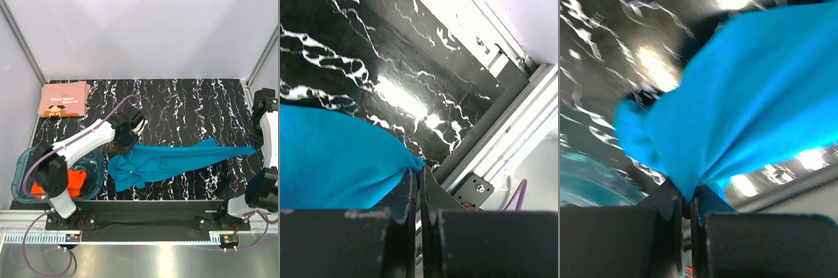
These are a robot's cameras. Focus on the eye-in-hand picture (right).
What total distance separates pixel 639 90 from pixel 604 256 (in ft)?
0.687

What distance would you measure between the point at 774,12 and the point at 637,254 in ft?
0.661

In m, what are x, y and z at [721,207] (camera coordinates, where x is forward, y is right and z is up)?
(0.080, 0.008, -0.024)

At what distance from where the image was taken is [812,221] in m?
0.033

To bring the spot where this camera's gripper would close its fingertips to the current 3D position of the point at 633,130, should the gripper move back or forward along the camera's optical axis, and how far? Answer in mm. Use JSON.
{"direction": "forward", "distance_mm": 82}

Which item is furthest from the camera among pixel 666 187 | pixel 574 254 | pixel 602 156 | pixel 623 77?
pixel 602 156

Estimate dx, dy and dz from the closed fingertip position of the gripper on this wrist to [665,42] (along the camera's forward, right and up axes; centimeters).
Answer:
(5.0, -2.3, 10.7)

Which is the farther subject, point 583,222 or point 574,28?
point 574,28

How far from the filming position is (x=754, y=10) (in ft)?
0.616

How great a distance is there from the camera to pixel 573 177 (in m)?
0.197

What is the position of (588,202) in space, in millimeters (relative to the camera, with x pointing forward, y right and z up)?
(188, -95, -55)

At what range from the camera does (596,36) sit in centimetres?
19.4

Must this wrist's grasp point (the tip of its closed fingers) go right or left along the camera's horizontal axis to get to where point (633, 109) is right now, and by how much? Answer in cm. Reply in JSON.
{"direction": "left", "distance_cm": 5.9}

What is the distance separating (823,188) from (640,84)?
270mm

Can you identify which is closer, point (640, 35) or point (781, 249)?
point (781, 249)

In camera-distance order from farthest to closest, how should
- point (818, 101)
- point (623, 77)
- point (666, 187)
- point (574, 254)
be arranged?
point (623, 77) > point (818, 101) > point (666, 187) > point (574, 254)

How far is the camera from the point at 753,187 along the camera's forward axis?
30.3 centimetres

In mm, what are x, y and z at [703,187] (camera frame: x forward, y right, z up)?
(101, 2, -22)

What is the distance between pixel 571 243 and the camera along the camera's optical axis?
3.0cm

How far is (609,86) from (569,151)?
0.102m

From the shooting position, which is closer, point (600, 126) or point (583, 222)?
point (583, 222)

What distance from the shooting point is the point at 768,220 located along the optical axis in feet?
0.109

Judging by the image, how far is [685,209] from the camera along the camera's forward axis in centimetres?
7.7

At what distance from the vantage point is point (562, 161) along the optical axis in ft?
0.837

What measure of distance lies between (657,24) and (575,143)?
162 millimetres

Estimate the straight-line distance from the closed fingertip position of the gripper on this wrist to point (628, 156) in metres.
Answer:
0.142

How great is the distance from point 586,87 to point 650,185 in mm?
143
